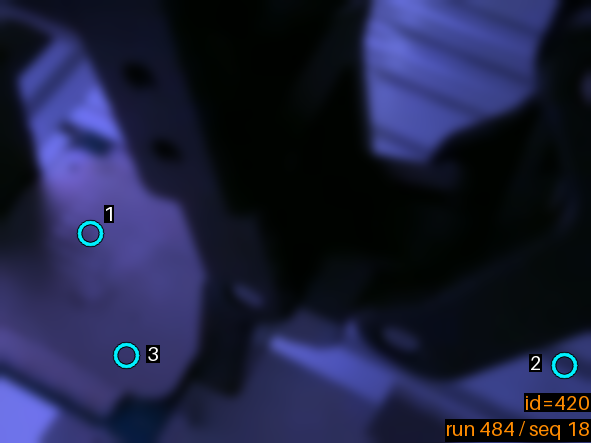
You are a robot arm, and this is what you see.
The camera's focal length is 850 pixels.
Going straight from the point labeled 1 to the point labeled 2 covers 29 centimeters.
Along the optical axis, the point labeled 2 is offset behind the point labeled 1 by 24 centimeters.
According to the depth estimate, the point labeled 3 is 13 centimeters from the camera.
